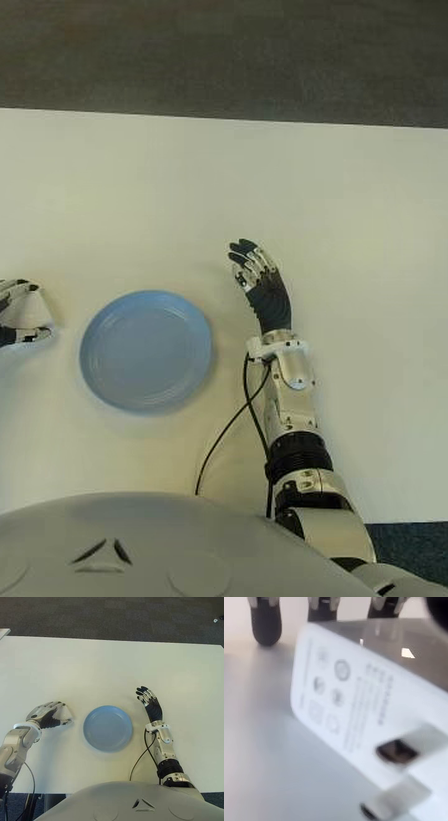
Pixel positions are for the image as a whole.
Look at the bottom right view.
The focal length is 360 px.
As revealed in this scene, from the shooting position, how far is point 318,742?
93 millimetres

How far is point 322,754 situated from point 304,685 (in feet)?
0.060

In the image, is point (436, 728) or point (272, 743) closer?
point (436, 728)

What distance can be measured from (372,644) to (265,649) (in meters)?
0.076

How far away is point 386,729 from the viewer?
75mm

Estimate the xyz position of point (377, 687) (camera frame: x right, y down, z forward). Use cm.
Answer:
(0.8, -0.5, 7.4)

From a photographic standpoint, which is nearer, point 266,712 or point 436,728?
point 436,728

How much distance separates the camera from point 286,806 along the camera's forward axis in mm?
73

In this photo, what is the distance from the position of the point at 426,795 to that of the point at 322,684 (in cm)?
3.6

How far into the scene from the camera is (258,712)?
0.333 feet

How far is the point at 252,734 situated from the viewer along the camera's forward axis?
9.2 cm

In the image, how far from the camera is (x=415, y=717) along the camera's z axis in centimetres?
6.8

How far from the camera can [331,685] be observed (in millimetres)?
85

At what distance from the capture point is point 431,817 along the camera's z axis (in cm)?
7.1

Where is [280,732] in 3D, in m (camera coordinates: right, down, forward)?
(-0.015, 0.006, 0.095)

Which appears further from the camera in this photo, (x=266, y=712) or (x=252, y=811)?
(x=266, y=712)

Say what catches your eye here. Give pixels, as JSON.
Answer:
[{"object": "white charger", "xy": [397, 737]}]

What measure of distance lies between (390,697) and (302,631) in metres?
0.030
